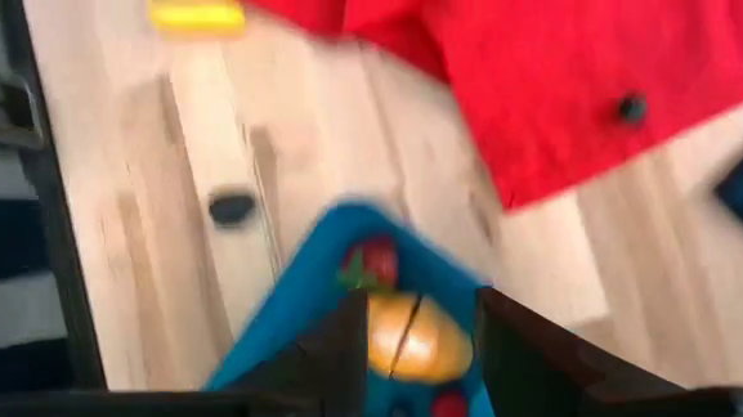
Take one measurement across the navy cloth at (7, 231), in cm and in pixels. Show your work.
True span ≈ 5.4 cm
Edges: (7, 200), (7, 277)
Span in pixels = 277 - 200 = 77 px
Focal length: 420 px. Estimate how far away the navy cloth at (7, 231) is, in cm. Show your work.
Distance = focal length * true span / span in pixels = 420 * 5.4 / 77 = 29.5 cm
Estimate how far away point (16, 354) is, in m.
0.28
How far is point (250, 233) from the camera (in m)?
0.26
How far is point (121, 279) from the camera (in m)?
0.27
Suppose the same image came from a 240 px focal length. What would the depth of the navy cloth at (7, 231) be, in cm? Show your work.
Distance = focal length * true span / span in pixels = 240 * 5.4 / 77 = 16.8 cm
